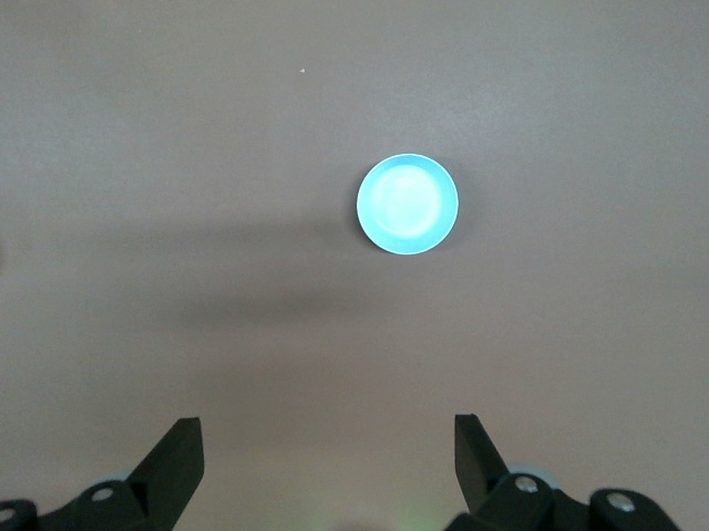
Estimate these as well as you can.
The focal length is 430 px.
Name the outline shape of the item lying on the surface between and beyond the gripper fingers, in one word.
Circle

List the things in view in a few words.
Light-blue round dish, black gripper fingers, grey surface

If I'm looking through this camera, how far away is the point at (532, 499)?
I'd say 98 mm.

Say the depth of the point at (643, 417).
Approximately 600 mm.

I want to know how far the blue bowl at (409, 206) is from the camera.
I'd say 545 mm.

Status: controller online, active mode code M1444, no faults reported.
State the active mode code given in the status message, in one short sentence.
The active mode code is M1444.

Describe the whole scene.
A bright light-blue round object, which looks like a small bowl or dish, sits on a plain grey surface. Two black gripper fingers with metal screws reach in from the bottom corners. Soft, blurry shadows fall across the surface.

